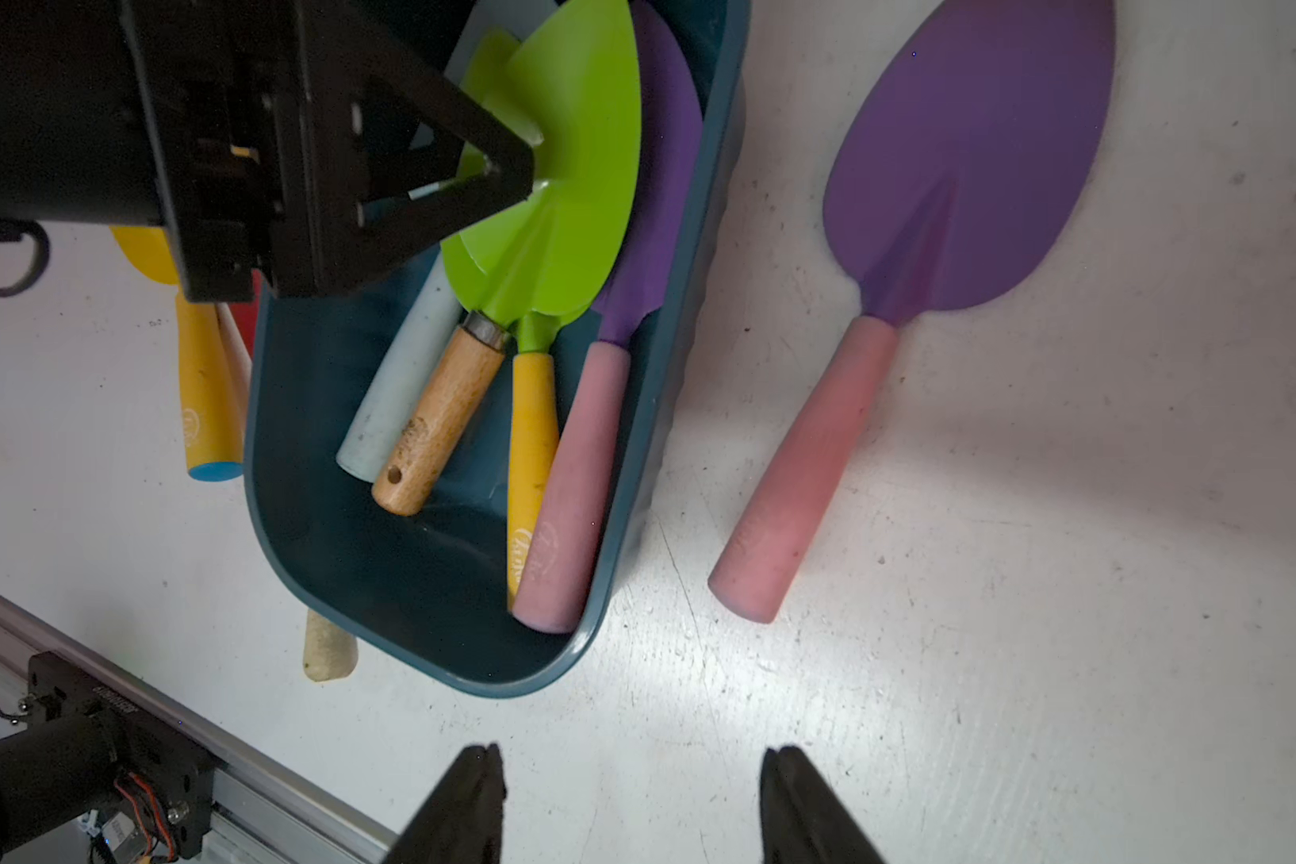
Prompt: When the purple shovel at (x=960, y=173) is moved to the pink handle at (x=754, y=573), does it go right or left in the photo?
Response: left

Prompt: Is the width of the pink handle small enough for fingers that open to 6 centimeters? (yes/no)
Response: yes

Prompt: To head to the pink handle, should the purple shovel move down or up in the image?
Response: down

